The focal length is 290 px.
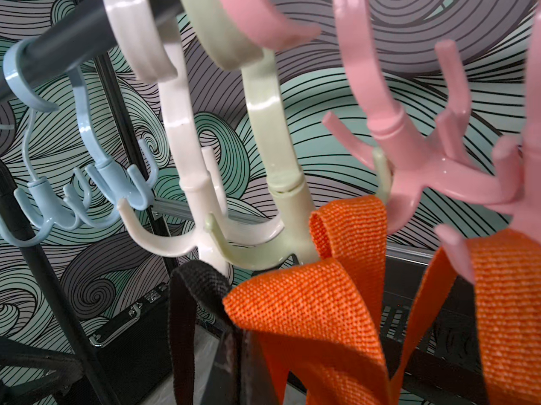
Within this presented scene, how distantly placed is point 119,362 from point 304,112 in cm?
65.3

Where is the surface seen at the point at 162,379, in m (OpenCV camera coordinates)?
(-0.286, 0.432, 0.751)

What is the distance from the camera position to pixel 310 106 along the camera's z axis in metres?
0.431

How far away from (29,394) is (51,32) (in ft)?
0.752

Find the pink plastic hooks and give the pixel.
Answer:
(406,179)

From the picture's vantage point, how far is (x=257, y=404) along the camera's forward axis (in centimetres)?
6.7

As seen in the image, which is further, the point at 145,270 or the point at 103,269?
the point at 145,270

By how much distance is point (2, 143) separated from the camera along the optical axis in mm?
528

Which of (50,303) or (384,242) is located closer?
(384,242)

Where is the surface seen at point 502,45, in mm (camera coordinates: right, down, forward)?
(221, -142, 300)

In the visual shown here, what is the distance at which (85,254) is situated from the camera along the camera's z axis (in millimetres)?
696

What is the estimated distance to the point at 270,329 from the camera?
9.6 centimetres

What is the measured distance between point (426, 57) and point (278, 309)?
346 mm

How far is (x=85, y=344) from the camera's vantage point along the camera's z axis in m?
0.407

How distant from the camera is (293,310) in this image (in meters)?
0.094

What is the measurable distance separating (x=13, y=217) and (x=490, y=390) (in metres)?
0.436

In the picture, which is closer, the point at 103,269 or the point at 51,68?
the point at 51,68

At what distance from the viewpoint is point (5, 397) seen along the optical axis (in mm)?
187
